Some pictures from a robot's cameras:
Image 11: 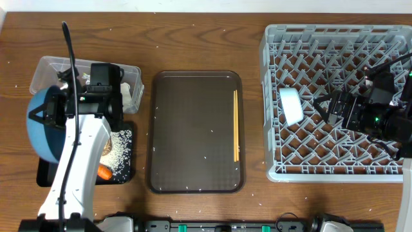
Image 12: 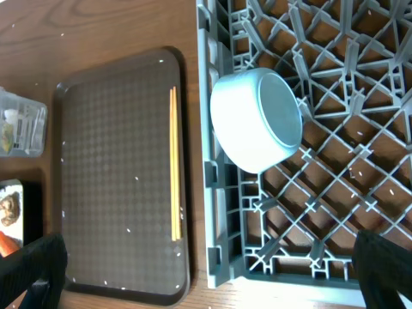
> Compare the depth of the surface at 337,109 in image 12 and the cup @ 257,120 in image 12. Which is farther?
the surface at 337,109 in image 12
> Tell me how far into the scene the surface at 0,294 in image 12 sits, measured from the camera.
6.4 cm
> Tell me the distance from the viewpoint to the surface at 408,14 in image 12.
31.0 cm
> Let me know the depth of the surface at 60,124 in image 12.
56.5 cm
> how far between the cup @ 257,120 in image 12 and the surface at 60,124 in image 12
46.0 cm
